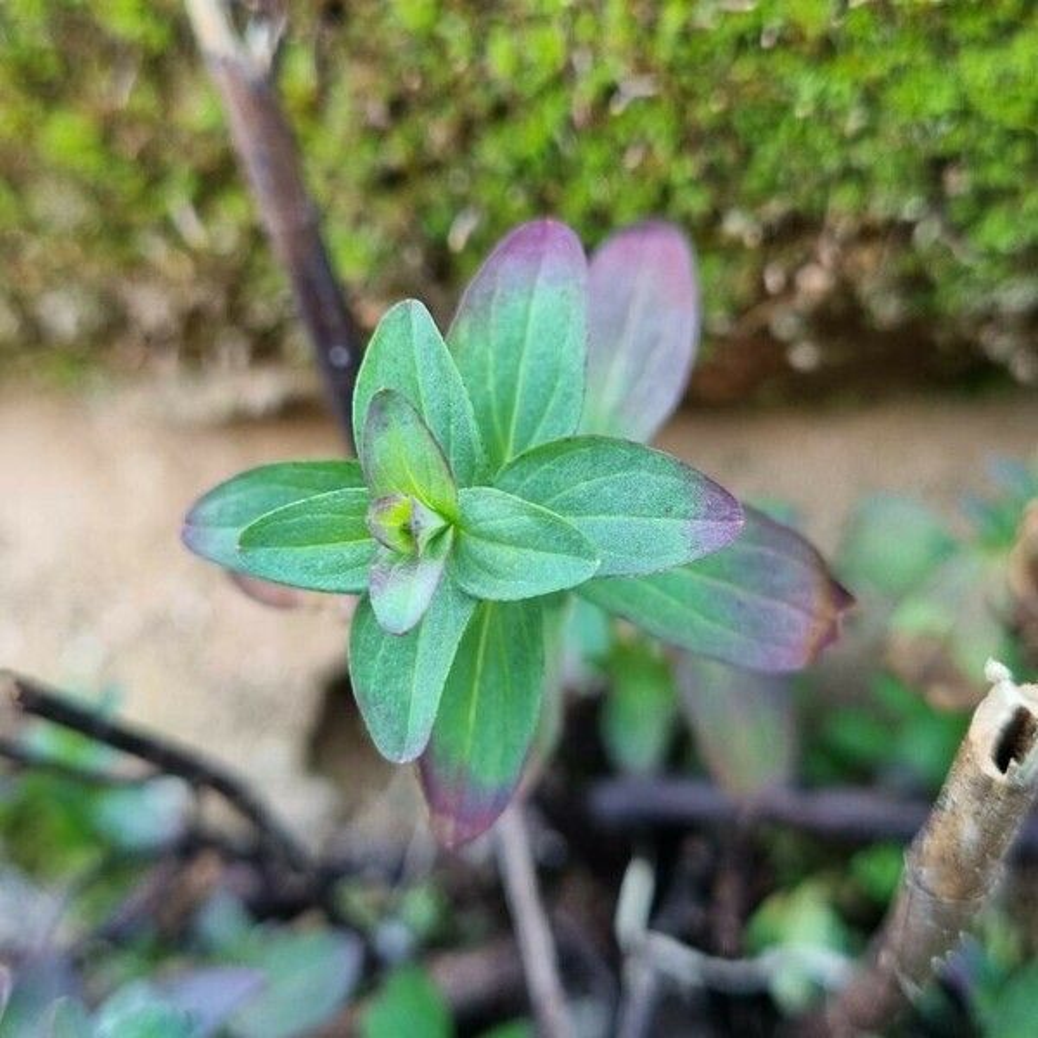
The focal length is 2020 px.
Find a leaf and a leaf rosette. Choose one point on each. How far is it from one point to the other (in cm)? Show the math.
Leaf: at (739, 599), depth ≈ 19.2 cm
Leaf rosette: at (521, 511), depth ≈ 16.9 cm
Gap across the image ≈ 2.2 cm
Depth gap = 19.2 - 16.9 = 2.3 cm
Distance = sqrt(gap across the image^2 + depth gap^2) = sqrt(2.2^2 + 2.3^2) = 3.2 cm
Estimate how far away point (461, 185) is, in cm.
24.9
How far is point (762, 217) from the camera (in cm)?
24.8
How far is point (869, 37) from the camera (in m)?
0.222
